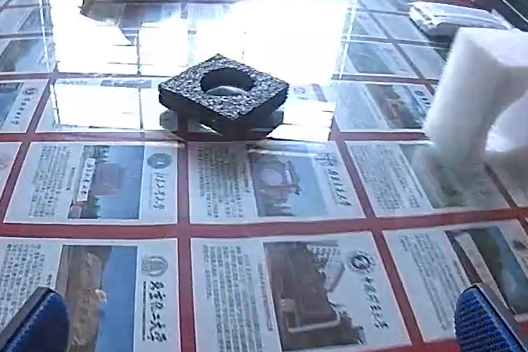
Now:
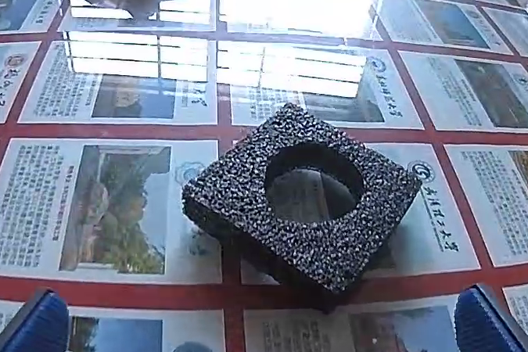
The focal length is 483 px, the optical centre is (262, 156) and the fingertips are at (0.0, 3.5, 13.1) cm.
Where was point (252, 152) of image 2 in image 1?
[194, 71]
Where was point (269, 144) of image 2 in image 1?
[204, 69]
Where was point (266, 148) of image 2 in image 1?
[202, 70]
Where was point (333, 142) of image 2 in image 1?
[239, 67]
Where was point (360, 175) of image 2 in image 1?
[254, 82]
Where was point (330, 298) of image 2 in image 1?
[231, 132]
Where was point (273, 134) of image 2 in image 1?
[206, 65]
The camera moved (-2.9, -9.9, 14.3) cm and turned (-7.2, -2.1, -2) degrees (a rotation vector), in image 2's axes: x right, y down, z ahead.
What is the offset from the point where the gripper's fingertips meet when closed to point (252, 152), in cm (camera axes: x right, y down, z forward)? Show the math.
In image 1: (194, 71)
Lens distortion: small
Corrected for the turn = (194, 71) rotated by (7.2, 2.1, 2) degrees = (214, 5)
Parallax in y = 5 − 152 = -147 px
Pixels from centre = 5 − 156 = -151 px
Depth = (focal length × move down − pixels from centre × move ahead) ÷ parallax = (483 × (-9.9) − (-151) × 14.3) ÷ (-147) = (-4781.7 − (-2159.3)) ÷ (-147) = -2622.4 ÷ (-147) = 17.8 cm
Right of the camera = (x − centre x) × depth ÷ focal length = (252 − 262) × 17.8 ÷ 483 = -0.4 cm
Down from the camera = (y − centre y) × depth ÷ focal length = (152 − 156) × 17.8 ÷ 483 = -0.1 cm
Offset = (right, down, depth) − fingertips = (-0.4, -0.1, 17.8) − (0.0, 3.5, 13.1) = (-0.4, -3.6, 4.7) cm
Between the fingers? no
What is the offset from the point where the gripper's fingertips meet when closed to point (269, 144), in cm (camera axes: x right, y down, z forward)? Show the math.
In image 1: (204, 69)
Lens distortion: small
Corrected for the turn = (204, 69) rotated by (7.2, 2.1, 2) degrees = (225, 3)
Parallax in y = 3 − 144 = -141 px
Pixels from centre = 3 − 156 = -153 px
Depth = (focal length × move down − pixels from centre × move ahead) ÷ parallax = (483 × (-9.9) − (-153) × 14.3) ÷ (-141) = (-4781.7 − (-2187.9)) ÷ (-141) = -2593.8 ÷ (-141) = 18.4 cm
Right of the camera = (x − centre x) × depth ÷ focal length = (269 − 262) × 18.4 ÷ 483 = 0.3 cm
Down from the camera = (y − centre y) × depth ÷ focal length = (144 − 156) × 18.4 ÷ 483 = -0.5 cm
Offset = (right, down, depth) − fingertips = (0.3, -0.5, 18.4) − (0.0, 3.5, 13.1) = (0.3, -4.0, 5.3) cm
Between the fingers? no
